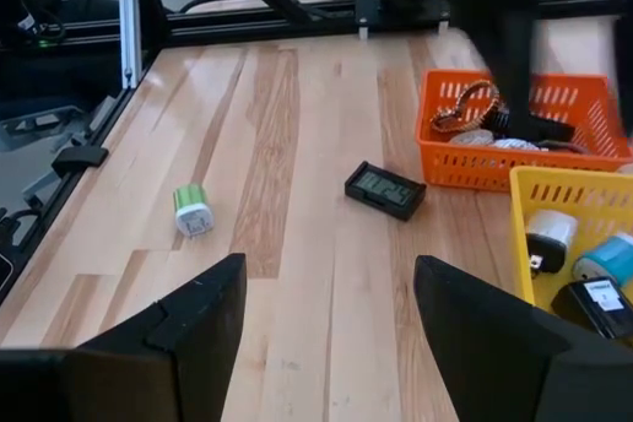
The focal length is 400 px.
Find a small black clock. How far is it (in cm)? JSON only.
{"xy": [375, 187], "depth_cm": 34.9}
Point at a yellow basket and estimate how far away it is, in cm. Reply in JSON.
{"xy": [618, 203], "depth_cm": 27.9}
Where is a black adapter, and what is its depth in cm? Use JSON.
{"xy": [591, 303], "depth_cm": 23.5}
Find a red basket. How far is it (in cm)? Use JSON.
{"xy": [572, 98], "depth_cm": 35.1}
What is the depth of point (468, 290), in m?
0.083
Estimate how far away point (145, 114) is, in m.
0.497
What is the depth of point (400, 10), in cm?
55.2
